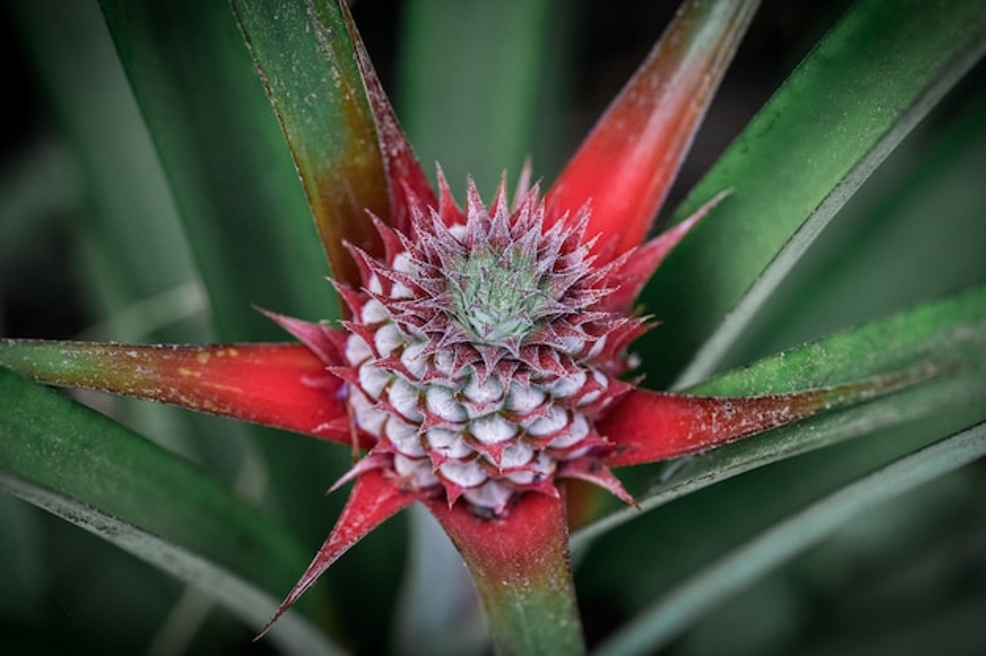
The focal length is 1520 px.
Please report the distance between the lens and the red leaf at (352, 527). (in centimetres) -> 32.9 cm.
